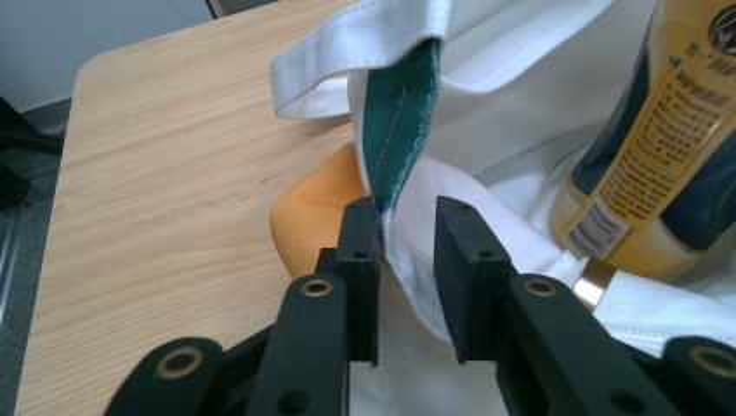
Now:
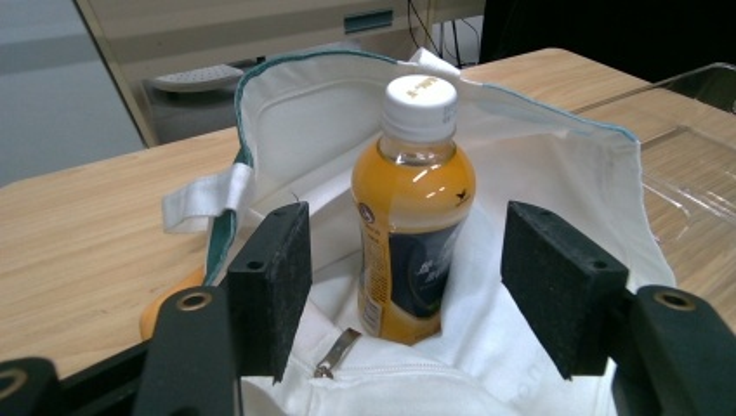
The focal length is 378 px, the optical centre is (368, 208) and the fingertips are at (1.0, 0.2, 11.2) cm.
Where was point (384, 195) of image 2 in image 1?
out of view
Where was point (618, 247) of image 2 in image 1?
out of view
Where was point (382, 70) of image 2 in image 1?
out of view
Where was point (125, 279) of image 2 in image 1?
[231, 166]
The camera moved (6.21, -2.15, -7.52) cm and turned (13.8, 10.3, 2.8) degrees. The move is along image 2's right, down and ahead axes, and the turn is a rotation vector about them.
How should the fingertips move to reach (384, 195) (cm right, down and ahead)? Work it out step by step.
Same point in image 1: out of view, so can't triangulate
Depth by eye ~ 16.6 cm
Right of the camera = (x - centre x) * depth / focal length = (384 - 368) * 16.6 / 378 = 0.7 cm
Down from the camera = (y - centre y) * depth / focal length = (195 - 208) * 16.6 / 378 = -0.6 cm
From the fingertips = (right, down, depth) - fingertips = (0.7, -0.6, 16.6) - (1.0, 0.2, 11.2) = (-0.3, -0.8, 5.4) cm
Would the fingertips close on that exact spot? no
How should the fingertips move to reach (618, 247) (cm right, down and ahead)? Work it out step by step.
Same point in image 1: out of view, so can't triangulate
Depth by eye ~ 24.0 cm
Right of the camera = (x - centre x) * depth / focal length = (618 - 368) * 24.0 / 378 = 15.9 cm
Down from the camera = (y - centre y) * depth / focal length = (247 - 208) * 24.0 / 378 = 2.5 cm
From the fingertips = (right, down, depth) - fingertips = (15.9, 2.5, 24.0) - (1.0, 0.2, 11.2) = (14.9, 2.3, 12.8) cm
Would the fingertips close on that exact spot? no
